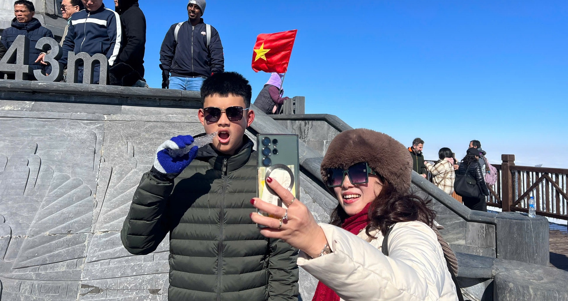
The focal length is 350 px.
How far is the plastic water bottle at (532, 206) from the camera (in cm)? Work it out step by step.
Edges: (532, 196), (531, 217)
Actual size ≈ 31.8 cm
Size in pixels = √((532 − 531)² + (217 − 196)²) = 21 px
Distance from the camera = focal length × actual size ÷ size in pixels = 350 × 31.8 ÷ 21 = 530.0 cm
